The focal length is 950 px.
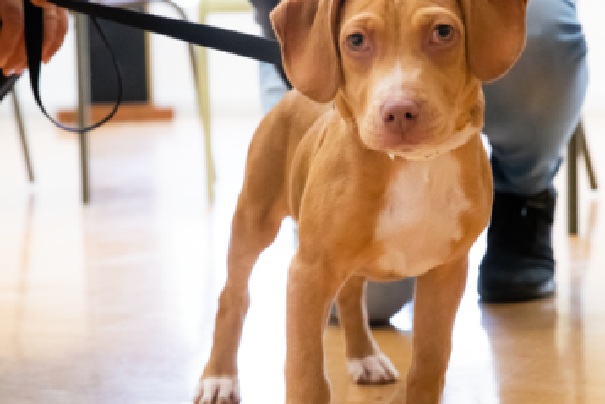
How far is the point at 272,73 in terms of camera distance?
202 cm

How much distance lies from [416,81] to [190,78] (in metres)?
7.24

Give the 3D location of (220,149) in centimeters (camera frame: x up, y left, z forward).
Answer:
(30, 46, 537)

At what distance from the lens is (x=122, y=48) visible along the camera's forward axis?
774 centimetres

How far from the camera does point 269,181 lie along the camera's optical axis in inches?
53.3

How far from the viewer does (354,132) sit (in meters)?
1.08

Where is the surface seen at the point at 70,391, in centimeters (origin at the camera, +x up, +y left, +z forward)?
(-29, 36, 152)

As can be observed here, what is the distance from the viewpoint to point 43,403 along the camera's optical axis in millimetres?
1467

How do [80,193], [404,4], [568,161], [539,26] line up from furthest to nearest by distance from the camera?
[80,193], [568,161], [539,26], [404,4]

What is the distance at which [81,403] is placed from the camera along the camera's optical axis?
1.45 m

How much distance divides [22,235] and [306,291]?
6.99 feet

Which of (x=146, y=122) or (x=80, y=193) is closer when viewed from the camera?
(x=80, y=193)

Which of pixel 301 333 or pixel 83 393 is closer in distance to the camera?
pixel 301 333

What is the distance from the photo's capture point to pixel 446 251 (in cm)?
110

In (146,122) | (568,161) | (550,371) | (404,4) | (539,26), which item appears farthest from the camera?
(146,122)

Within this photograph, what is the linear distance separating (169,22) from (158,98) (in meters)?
6.86

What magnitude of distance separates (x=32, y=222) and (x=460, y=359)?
2071 mm

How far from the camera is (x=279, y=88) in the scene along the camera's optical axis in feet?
6.55

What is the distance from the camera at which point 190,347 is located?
1728mm

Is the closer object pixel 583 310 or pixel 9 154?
pixel 583 310

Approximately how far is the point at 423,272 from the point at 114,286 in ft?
4.12

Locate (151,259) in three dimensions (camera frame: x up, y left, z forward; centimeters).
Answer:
(-15, 40, 256)

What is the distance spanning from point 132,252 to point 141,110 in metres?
5.18
